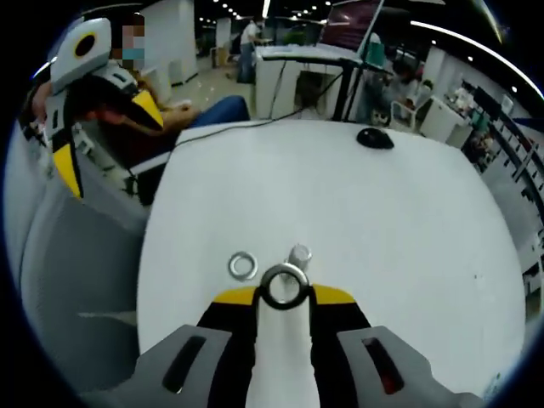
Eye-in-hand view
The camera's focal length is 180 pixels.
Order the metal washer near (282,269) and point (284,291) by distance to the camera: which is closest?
That's the metal washer near (282,269).
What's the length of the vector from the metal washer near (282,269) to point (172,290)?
~15.2 centimetres
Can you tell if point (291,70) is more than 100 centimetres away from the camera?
yes
